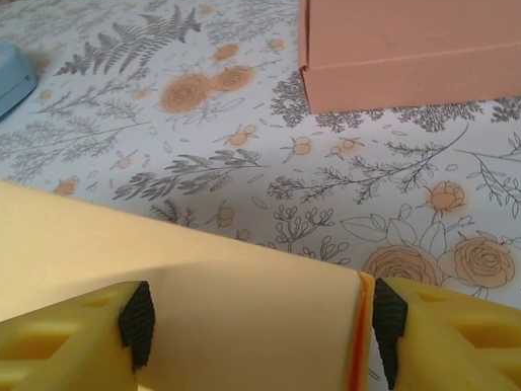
To push the box seen at (468, 30) off the farther of the photo's left and right edges, which side of it do I poke, right or left? Answer: Right
If the box seen at (468, 30) slid sideways at a constant speed, which way, right or left, would get it out of the photo later? Answer: Left
